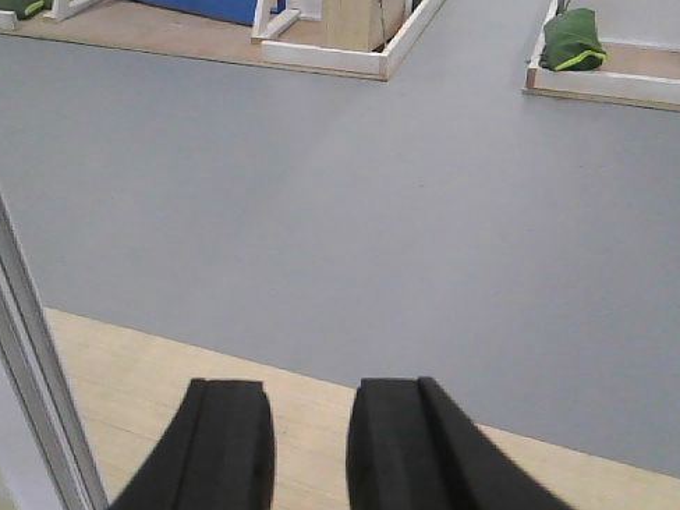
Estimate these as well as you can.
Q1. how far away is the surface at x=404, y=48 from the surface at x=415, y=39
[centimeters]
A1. I get 19.1 cm.

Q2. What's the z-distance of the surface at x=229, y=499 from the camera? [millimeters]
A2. Its depth is about 88 mm.

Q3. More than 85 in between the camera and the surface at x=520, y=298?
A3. no

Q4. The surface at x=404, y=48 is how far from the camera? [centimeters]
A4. That's 292.8 cm.

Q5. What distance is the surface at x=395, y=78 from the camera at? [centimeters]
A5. Around 275.8 cm.

